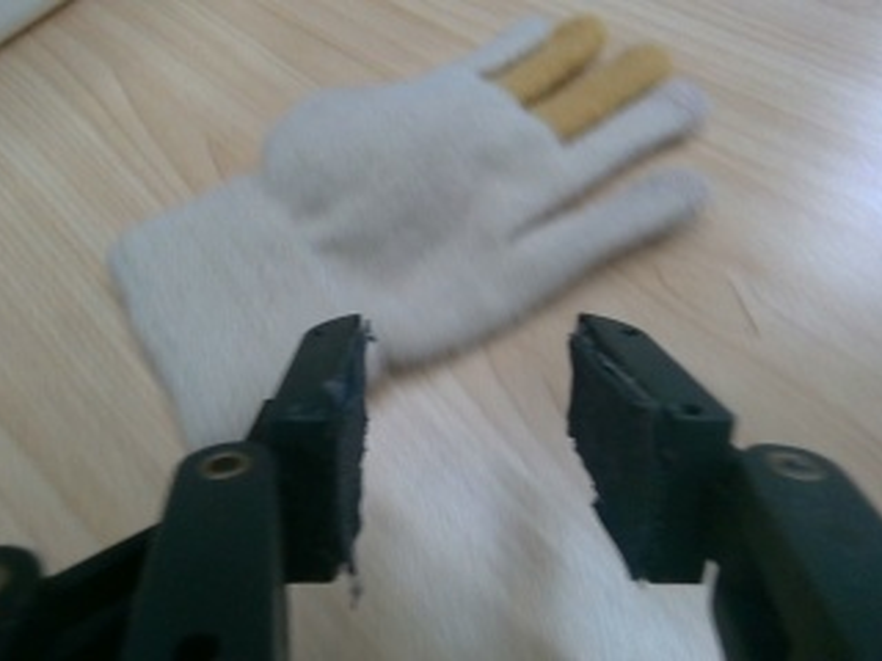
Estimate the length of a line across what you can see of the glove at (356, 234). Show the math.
True span ≈ 20.6 cm
Edges: (132, 326), (701, 94)
Span in pixels = √((701 - 132)² + (326 - 94)²) = 614 px
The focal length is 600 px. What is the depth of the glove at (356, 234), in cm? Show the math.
Distance = focal length · true span / span in pixels = 600 · 20.6 / 614 = 20.1 cm
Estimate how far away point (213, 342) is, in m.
0.170
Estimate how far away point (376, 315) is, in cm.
17.3
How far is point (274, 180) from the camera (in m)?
0.201
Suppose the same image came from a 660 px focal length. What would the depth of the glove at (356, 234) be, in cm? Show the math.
Distance = focal length · true span / span in pixels = 660 · 20.6 / 614 = 22.1 cm
